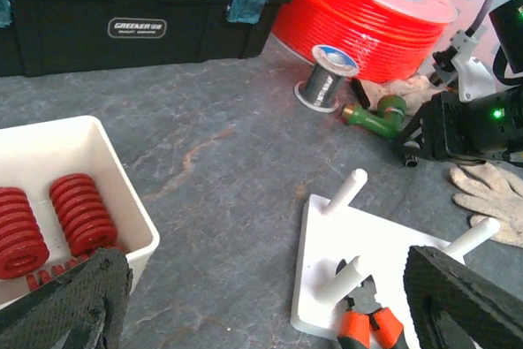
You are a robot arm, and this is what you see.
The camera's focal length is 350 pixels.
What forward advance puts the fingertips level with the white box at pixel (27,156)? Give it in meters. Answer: about 0.130 m
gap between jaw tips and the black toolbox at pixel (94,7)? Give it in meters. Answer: about 0.325 m
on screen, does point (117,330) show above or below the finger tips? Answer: below
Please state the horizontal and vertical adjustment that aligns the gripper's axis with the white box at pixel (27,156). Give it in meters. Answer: 0.161 m to the left, 0.022 m down
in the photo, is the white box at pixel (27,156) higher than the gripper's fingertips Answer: yes
